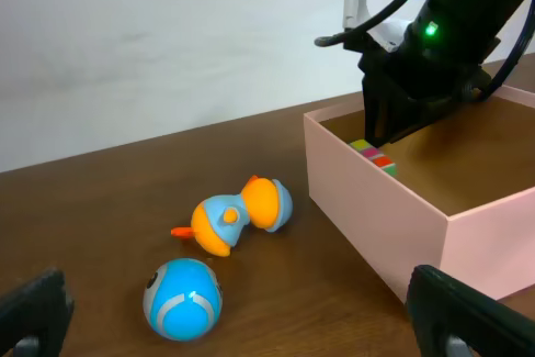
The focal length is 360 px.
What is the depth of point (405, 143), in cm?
40.6
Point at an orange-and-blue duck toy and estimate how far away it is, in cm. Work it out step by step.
Position in the image: (259, 208)
Edges: (195, 238), (286, 191)
Apparent size = √((286 - 195)² + (238 - 191)²) = 102 px
True size ≈ 10.0 cm
Distance = focal length · true size / apparent size = 360 · 10.0 / 102 = 35.3 cm
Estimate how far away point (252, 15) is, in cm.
56.2
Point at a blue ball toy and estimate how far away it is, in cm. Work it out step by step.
Position in the image: (183, 291)
Edges: (144, 299), (220, 299)
Apparent size = 220 - 144 = 76 px
True size ≈ 5.6 cm
Distance = focal length · true size / apparent size = 360 · 5.6 / 76 = 26.5 cm
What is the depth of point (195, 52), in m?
0.571
